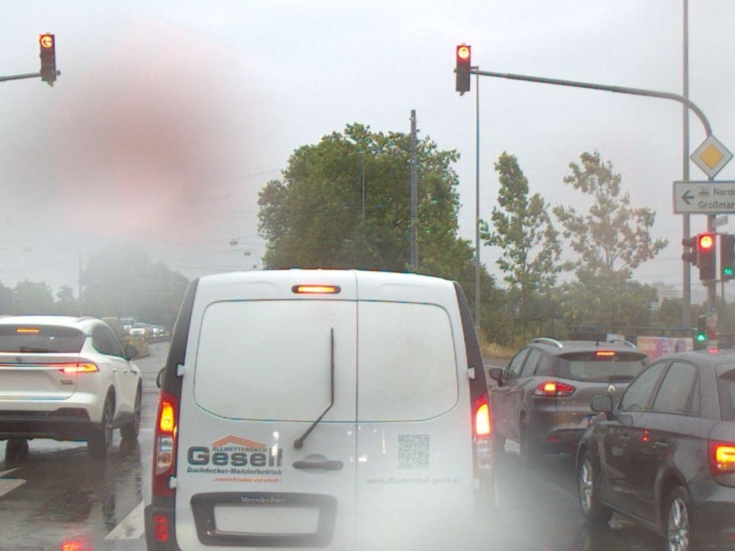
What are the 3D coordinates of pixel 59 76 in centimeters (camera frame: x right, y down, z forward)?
(-573, -352, 2299)

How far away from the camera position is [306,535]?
5.67 m

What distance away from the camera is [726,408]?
747cm

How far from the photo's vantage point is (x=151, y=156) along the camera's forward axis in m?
5.78

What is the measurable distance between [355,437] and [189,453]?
0.78m

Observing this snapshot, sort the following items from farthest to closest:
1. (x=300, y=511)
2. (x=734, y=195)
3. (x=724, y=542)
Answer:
(x=734, y=195), (x=724, y=542), (x=300, y=511)

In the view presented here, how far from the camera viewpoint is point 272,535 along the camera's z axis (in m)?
5.69

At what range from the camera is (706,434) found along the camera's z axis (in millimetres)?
7515

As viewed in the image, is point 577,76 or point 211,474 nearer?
point 211,474

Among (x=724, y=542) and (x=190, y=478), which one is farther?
(x=724, y=542)

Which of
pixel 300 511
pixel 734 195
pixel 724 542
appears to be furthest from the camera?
pixel 734 195

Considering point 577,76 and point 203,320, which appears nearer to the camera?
point 203,320

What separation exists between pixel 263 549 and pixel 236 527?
16 cm

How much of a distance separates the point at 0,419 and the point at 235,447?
9010mm

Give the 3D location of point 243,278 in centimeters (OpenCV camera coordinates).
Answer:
(-59, 1, 586)

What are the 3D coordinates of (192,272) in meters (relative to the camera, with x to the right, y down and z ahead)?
(-0.81, -0.01, 5.71)

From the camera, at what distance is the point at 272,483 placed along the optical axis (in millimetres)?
5692

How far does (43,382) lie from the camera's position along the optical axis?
46.0 feet

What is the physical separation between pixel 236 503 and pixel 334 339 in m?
0.87

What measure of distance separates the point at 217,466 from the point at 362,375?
793 millimetres

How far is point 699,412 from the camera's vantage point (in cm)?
752

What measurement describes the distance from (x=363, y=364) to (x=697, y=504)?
8.79 feet

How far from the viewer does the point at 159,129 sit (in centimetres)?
587
